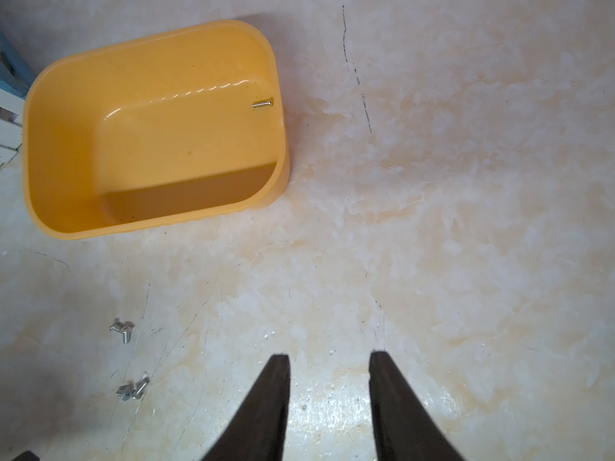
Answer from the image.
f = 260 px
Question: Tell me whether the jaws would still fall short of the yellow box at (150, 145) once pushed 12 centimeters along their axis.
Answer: Yes

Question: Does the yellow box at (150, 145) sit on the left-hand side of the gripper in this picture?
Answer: Yes

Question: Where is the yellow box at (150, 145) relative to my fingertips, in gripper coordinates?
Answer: 20.3 centimeters to the left, 3.4 centimeters up, 24.1 centimeters forward

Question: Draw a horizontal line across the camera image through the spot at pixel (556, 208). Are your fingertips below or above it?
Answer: Below

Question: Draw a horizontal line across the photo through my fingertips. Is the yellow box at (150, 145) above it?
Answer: Yes

